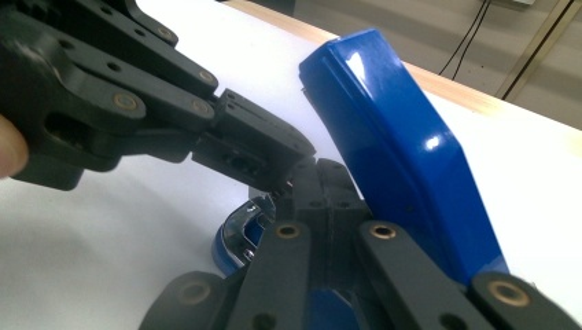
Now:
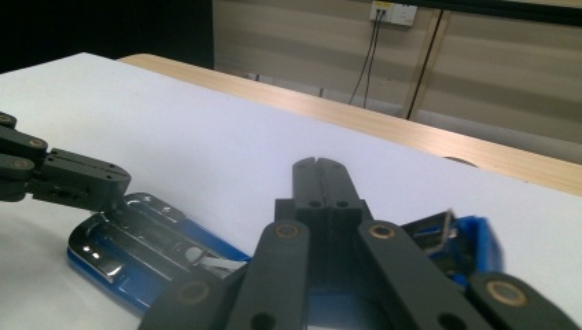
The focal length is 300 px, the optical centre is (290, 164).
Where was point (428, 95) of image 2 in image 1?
[527, 91]
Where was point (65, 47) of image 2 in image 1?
out of view
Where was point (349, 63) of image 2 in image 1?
[440, 42]
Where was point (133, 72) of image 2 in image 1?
[245, 19]
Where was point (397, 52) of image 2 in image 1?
[502, 36]
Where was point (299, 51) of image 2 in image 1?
[385, 20]
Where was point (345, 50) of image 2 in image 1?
[439, 25]
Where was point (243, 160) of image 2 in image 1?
hidden
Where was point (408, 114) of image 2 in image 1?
hidden
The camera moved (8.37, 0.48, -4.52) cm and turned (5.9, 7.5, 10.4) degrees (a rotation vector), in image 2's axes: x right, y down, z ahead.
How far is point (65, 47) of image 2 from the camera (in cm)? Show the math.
In image 1: out of view, so can't triangulate
Estimated depth ≈ 74.3 cm
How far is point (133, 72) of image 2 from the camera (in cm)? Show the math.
In image 1: (245, 19)
Lens distortion: small
Corrected for the turn = (245, 19) rotated by (-5.9, -7.5, -10.4) degrees = (184, 65)
Shift in x = 184 - 133 = 51 px
Pixels from centre = 184 - 290 = -106 px
Depth = (focal length * move right - pixels from centre * move ahead) / shift = (300 * 8.37 - (-106) * (-4.52)) / 51 = (2511 - 479.12) / 51 = 2031.88 / 51 = 39.8 cm
